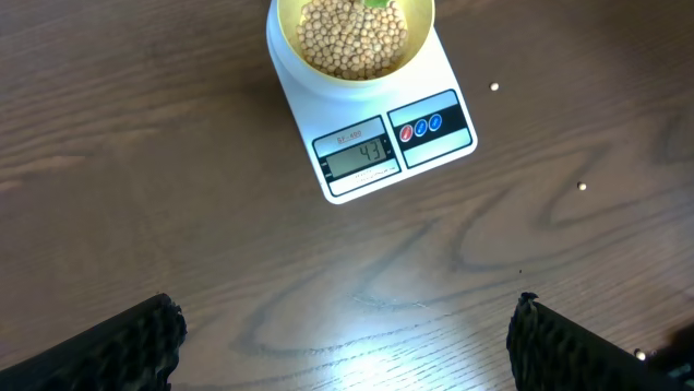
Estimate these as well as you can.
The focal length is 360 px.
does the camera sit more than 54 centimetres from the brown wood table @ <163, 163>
no
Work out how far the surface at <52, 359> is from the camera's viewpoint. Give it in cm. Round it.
6 centimetres
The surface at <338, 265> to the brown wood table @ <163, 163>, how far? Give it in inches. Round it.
7 inches
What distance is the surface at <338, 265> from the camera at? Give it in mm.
328 millimetres
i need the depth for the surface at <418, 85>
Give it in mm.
323 millimetres
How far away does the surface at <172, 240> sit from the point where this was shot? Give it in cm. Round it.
33 centimetres
